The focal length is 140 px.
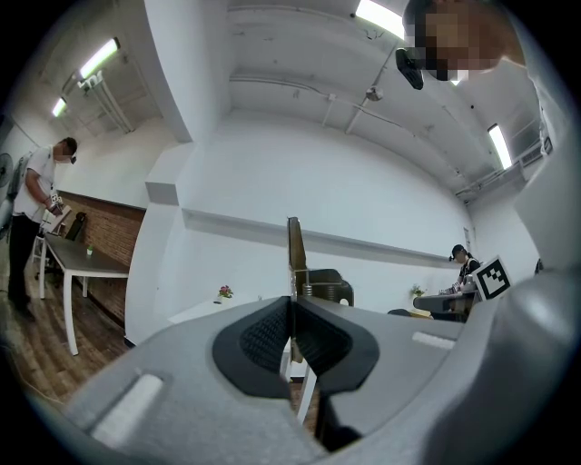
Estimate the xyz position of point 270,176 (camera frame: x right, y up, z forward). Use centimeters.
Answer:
(-19.0, 53.1, 128.5)

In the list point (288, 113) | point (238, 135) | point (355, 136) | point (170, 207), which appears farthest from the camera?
point (355, 136)

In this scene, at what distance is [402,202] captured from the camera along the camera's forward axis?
1.511 m

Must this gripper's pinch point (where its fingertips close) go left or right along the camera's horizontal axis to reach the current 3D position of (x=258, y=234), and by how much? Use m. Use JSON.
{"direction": "left", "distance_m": 0.312}

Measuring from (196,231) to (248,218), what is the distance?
0.573 meters

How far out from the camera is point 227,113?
1.481 meters

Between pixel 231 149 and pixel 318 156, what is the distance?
0.981 m

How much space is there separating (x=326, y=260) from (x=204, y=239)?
1.195 m

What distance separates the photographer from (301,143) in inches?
58.67

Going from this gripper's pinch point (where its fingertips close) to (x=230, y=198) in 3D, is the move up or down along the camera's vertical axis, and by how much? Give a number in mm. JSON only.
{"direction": "up", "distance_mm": 343}

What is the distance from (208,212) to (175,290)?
0.801 m

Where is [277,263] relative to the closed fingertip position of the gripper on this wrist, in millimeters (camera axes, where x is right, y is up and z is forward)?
(-127, -251, 1118)

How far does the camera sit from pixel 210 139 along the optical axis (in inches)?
51.94

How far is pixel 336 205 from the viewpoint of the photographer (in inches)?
51.35

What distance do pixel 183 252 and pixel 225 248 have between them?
43.1 centimetres

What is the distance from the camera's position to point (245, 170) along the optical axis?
126.4 centimetres

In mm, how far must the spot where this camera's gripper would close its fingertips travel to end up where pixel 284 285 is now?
1161

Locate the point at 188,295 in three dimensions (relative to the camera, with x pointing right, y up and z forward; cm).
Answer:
(-93.1, -59.5, 101.2)

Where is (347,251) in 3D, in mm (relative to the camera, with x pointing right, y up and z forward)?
(595, -215, 1366)

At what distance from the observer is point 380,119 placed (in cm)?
133.7

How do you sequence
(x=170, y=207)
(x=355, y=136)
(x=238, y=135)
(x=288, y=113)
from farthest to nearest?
(x=355, y=136) > (x=288, y=113) > (x=238, y=135) > (x=170, y=207)

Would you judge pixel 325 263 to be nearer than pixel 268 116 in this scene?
Yes

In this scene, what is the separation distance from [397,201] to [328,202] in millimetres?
1038

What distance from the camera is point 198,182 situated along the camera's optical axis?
115.3 centimetres

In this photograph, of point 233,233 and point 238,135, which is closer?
point 233,233

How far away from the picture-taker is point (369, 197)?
1.416 metres

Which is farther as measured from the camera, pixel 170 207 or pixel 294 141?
pixel 294 141
